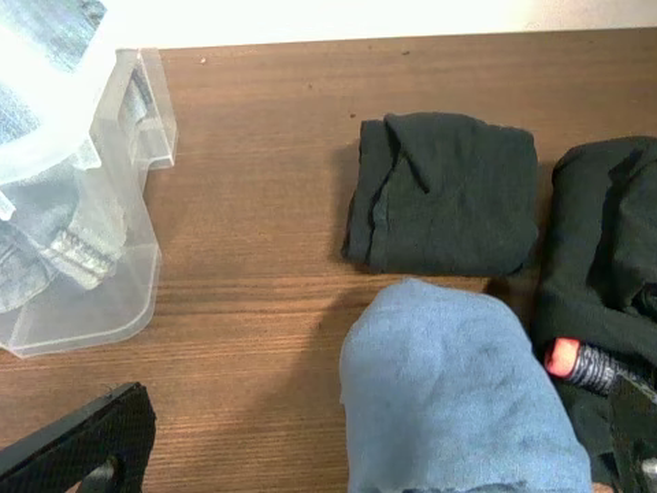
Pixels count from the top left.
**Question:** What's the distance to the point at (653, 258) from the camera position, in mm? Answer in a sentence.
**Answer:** Along the camera's viewing axis, the point at (653, 258) is 220 millimetres out.

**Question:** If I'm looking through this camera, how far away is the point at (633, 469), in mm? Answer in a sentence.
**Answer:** Measured from the camera, the point at (633, 469) is 79 millimetres away.

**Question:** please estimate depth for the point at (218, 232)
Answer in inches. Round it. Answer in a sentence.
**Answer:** The range from the camera to the point at (218, 232) is 13 inches.

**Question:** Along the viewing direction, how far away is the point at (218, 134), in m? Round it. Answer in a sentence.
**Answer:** Looking through the camera, the point at (218, 134) is about 0.43 metres away.

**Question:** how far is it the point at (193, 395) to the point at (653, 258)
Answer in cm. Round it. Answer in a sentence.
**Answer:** The distance from the point at (193, 395) to the point at (653, 258) is 26 centimetres.

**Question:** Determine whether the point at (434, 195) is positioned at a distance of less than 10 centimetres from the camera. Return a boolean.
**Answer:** False

